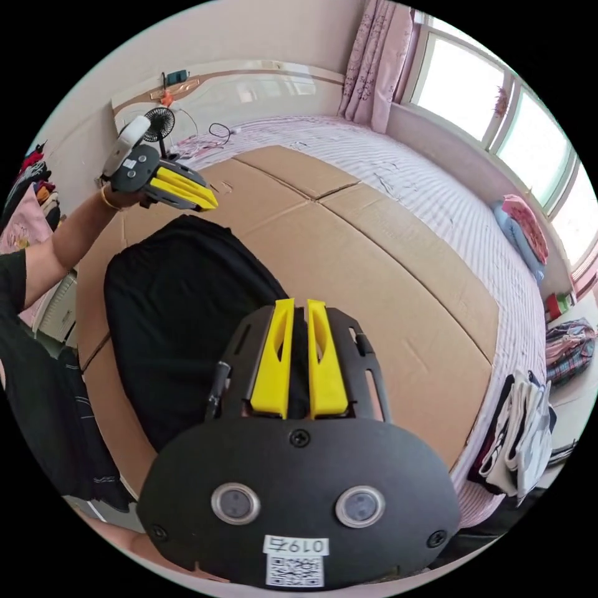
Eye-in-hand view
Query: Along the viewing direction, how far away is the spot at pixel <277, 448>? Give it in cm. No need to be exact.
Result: Estimated at 4 centimeters.
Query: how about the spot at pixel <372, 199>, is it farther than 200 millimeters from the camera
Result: Yep
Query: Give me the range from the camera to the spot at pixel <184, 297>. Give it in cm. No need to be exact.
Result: The camera is 30 centimeters from the spot at pixel <184, 297>.
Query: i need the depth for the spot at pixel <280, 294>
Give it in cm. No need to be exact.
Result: Estimated at 32 centimeters.
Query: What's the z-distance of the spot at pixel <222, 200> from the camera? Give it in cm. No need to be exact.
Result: It's 46 centimeters away.
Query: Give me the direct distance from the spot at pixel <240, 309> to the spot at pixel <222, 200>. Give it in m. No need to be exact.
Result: Roughly 0.39 meters.
